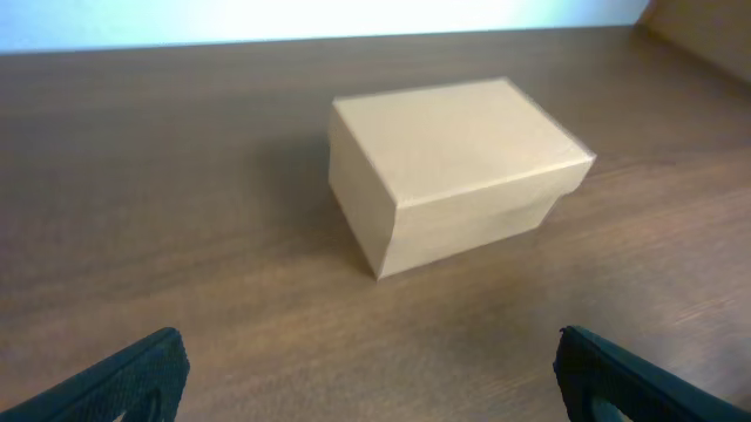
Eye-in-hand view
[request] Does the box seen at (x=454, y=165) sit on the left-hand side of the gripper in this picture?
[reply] No.
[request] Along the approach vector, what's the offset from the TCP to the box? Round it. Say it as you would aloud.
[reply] Twenty-one centimetres.
